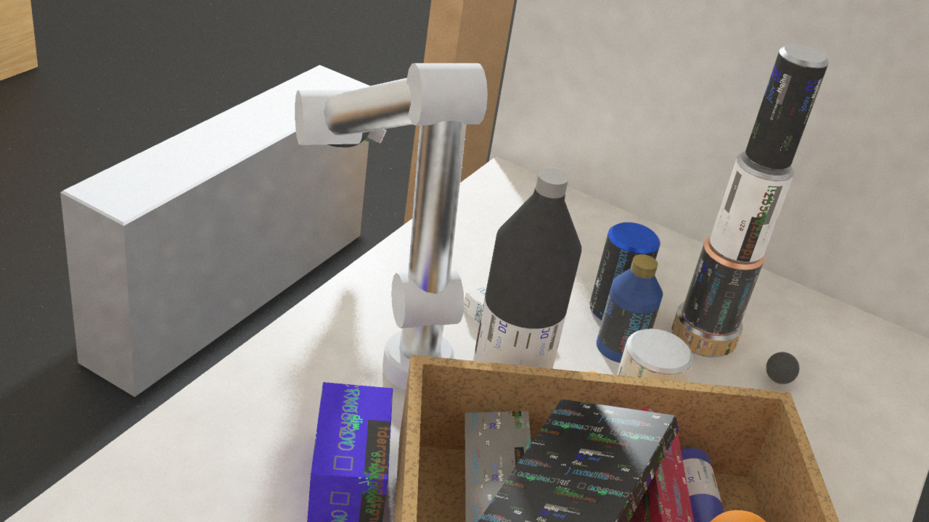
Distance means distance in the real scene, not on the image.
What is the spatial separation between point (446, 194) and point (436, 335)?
0.177m

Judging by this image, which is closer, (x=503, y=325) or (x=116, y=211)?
(x=503, y=325)

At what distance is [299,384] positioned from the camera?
117.6 centimetres

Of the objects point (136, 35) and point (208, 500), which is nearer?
point (208, 500)

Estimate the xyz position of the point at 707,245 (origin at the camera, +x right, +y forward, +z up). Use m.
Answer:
(0.294, 1.259, 0.019)

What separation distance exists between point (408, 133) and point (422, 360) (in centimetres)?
215.8

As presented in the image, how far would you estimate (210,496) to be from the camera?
3.379 ft

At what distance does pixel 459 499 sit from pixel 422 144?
0.365 metres

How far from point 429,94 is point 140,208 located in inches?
41.77

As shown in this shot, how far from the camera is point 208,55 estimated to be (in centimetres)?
339.6

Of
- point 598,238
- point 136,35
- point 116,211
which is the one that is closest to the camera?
point 598,238

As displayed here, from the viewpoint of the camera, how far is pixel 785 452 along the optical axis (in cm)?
105.9

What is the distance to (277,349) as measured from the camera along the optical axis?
1218 mm

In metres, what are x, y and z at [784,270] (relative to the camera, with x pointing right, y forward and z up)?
(0.455, 1.485, -0.014)

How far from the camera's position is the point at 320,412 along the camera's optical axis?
40.79 inches

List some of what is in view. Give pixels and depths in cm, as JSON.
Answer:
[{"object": "box", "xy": [350, 454], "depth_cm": 99.7}, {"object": "can", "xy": [749, 211], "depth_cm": 119.2}]

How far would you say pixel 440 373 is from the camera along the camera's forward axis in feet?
3.474

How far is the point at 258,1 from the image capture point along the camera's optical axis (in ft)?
12.463
